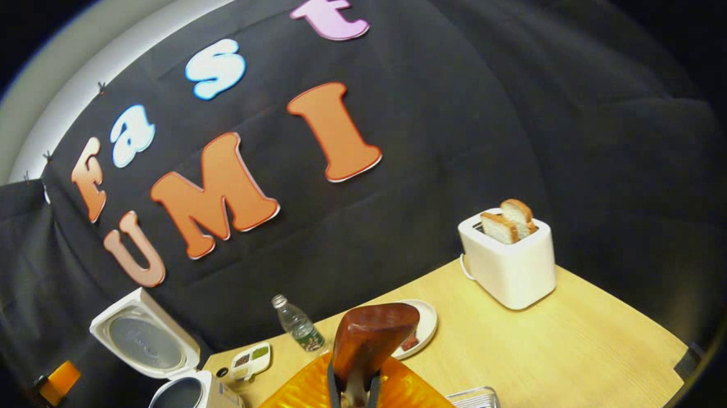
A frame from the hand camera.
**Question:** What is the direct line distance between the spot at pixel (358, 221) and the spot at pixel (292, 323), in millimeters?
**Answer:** Best guess: 367mm.

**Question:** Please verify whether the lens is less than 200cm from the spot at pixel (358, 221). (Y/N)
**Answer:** Y.

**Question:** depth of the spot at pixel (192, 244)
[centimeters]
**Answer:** The camera is 68.7cm from the spot at pixel (192, 244).

